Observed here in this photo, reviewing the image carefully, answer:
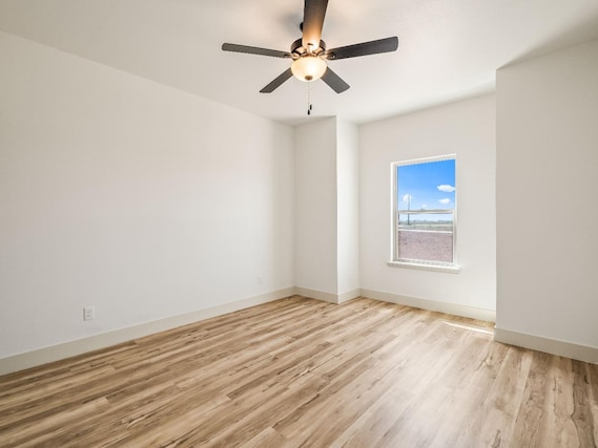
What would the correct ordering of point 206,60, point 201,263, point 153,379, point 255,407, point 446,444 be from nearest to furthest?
point 446,444 → point 255,407 → point 153,379 → point 206,60 → point 201,263

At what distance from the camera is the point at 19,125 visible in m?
2.58

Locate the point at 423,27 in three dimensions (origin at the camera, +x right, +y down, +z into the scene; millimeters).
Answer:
(1008, -1603, 2482)

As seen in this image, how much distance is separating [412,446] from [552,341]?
211cm

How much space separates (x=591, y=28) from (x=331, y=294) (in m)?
3.94

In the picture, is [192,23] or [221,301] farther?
[221,301]

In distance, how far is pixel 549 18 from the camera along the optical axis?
7.83 feet

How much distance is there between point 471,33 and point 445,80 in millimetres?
884

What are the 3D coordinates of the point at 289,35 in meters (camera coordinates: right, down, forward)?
(-0.08, -1.60, 2.56)

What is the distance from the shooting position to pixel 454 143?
4086 millimetres

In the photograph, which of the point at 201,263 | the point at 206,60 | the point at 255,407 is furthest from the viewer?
the point at 201,263

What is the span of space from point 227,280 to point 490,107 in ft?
13.3

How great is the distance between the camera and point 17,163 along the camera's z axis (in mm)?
2561

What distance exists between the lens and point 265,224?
475 centimetres

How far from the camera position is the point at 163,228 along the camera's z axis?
352cm

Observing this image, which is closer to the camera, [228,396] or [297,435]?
[297,435]

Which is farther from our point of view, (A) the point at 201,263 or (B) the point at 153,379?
(A) the point at 201,263

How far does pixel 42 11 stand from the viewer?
7.40 feet

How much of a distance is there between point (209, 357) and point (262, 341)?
1.91 ft

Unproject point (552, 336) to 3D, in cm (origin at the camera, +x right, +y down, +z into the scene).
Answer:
(240, 107, 291)

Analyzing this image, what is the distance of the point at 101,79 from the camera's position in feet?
9.95

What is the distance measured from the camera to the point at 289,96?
382cm

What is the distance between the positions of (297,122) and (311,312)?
2991 mm
